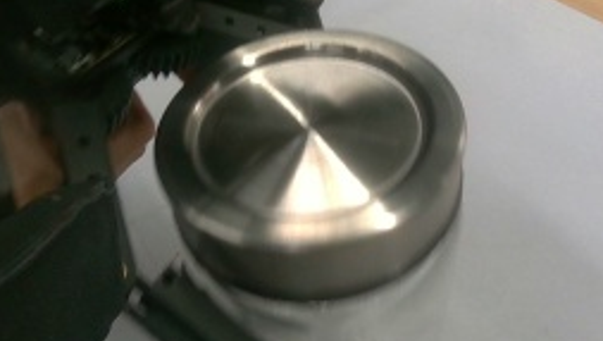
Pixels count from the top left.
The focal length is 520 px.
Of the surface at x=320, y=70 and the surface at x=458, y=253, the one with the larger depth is the surface at x=458, y=253.
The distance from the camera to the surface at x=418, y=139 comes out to 96 mm.
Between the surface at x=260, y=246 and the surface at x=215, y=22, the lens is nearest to the surface at x=260, y=246.
